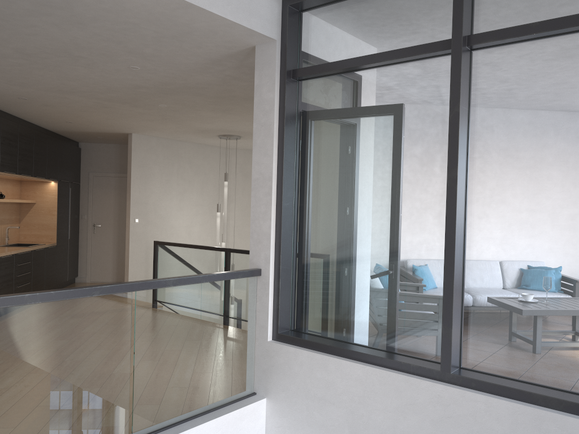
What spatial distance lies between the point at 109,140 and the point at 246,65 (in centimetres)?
587

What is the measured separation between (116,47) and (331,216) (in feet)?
6.73

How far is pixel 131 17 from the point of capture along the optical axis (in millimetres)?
3138

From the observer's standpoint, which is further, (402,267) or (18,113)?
(18,113)

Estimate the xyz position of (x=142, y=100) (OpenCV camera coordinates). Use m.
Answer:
(-1.65, -1.30, 5.60)

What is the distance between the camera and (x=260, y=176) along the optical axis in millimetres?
3568

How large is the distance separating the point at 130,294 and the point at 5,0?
6.15 ft

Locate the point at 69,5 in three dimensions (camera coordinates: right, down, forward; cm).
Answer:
(-131, -126, 298)

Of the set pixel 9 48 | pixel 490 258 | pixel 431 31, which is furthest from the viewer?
pixel 9 48

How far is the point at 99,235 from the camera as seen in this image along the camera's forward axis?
9713mm

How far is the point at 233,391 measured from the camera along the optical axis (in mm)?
3404

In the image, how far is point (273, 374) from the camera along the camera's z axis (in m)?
3.47

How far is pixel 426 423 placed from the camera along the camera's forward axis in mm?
2774

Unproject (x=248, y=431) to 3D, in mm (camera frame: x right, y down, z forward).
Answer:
(-277, 1449, 3386)

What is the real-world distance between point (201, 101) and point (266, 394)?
11.0ft

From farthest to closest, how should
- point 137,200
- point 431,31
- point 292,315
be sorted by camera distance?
point 137,200
point 292,315
point 431,31

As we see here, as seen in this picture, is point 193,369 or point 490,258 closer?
point 490,258

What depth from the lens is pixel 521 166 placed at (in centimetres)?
263

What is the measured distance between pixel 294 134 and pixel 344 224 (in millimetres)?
761

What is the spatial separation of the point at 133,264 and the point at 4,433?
6.16 meters

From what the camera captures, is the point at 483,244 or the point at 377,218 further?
the point at 377,218

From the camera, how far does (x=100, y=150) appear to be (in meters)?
9.69

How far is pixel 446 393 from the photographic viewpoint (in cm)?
270
